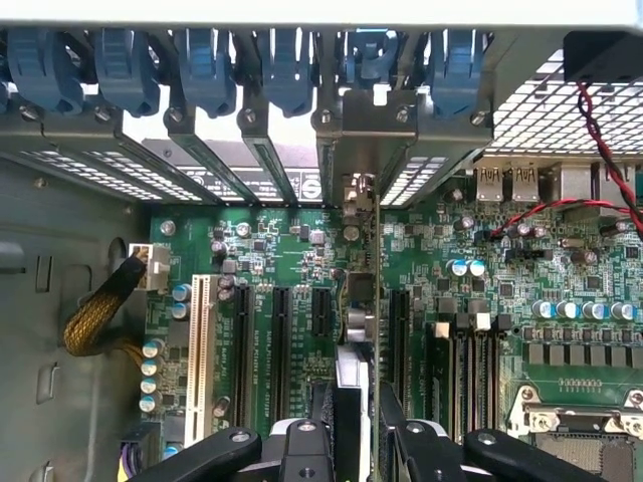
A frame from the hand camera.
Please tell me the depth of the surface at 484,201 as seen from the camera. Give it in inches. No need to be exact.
8 inches
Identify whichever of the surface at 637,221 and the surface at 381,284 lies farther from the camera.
The surface at 381,284
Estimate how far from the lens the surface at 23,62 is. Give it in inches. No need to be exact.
4 inches
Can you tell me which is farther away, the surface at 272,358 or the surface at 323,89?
The surface at 272,358
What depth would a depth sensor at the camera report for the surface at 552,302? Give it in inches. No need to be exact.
8 inches
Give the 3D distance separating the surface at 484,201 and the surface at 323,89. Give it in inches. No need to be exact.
5 inches
